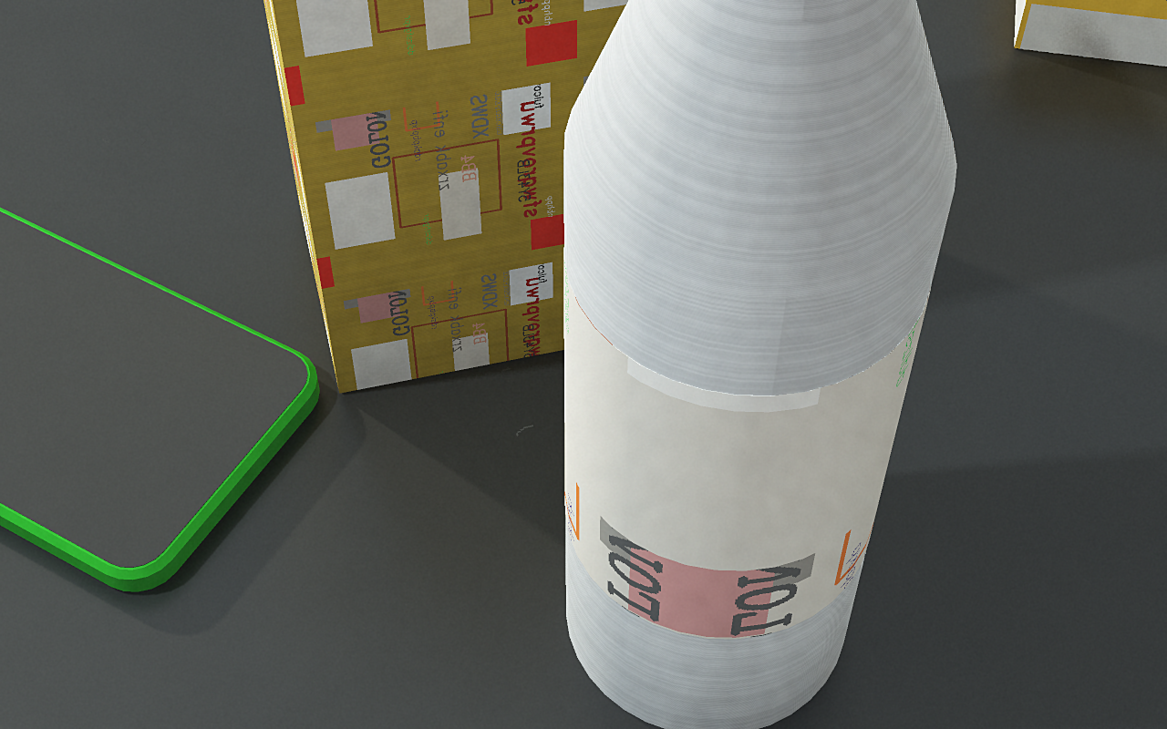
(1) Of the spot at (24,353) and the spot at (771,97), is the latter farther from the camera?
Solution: no
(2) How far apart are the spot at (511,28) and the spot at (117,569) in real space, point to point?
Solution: Straight line: 14.2 centimeters.
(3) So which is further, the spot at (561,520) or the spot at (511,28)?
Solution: The spot at (561,520).
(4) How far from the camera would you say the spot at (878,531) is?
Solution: I'd estimate 39.2 centimeters.
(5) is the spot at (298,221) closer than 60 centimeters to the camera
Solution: yes
